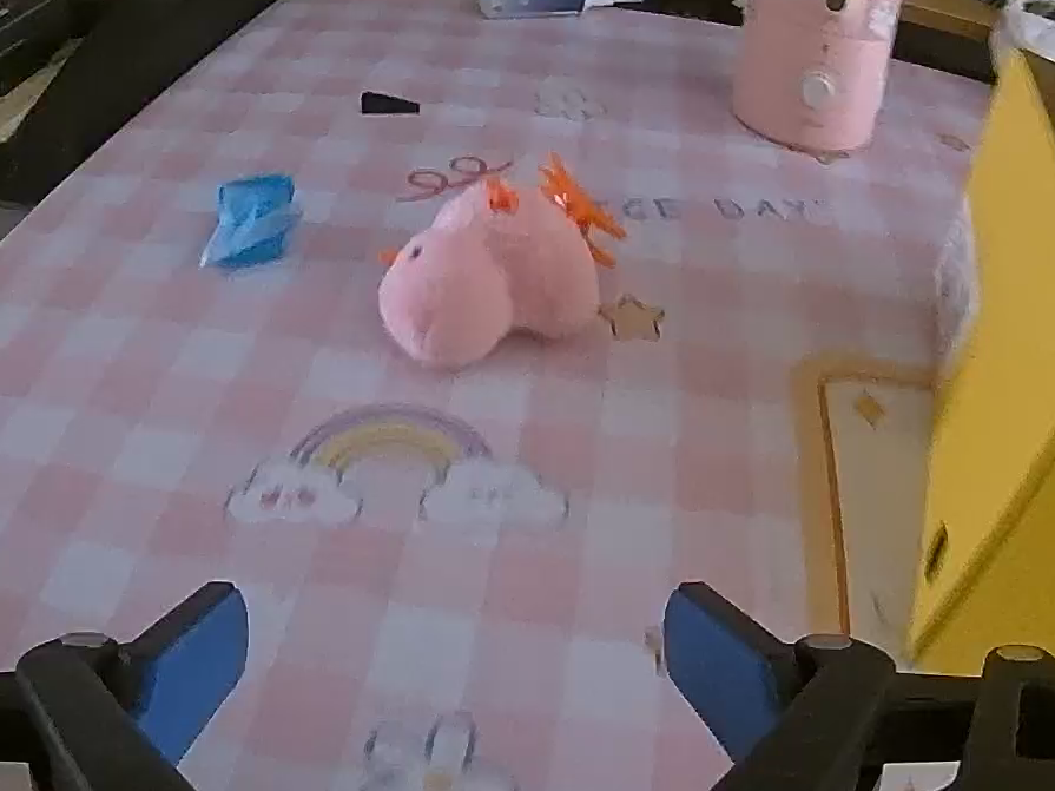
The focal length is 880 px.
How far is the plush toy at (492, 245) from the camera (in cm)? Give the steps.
True size ~ 5.4 cm
Edges: (472, 185), (521, 329)
Size in the image = sqrt((521 - 472)**2 + (329 - 185)**2) = 152 px
Distance from the camera = focal length * true size / size in the image = 880 * 5.4 / 152 = 31.3 cm
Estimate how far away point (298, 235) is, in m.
0.380
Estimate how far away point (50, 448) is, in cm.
28.9
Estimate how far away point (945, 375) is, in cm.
29.2
